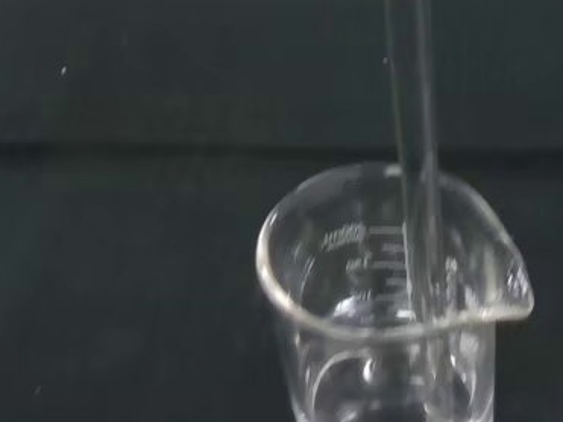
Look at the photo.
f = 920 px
Which is nearer to the camera, would you say: point column 343, row 375 or point column 237, row 181?
point column 343, row 375
What's the z-distance of point column 390, row 246 from the camera? Use centimetres.
29.7
What depth does the camera see point column 292, row 137 at? Use centimetres.
44.3
Please determine whether point column 195, row 140 is closer to the camera than point column 49, row 393.
nope
How far is it from point column 390, row 246 over to point column 343, row 375? Use centimetres.
5.9
Find the depth of point column 355, row 178. Use centimetres.
28.1
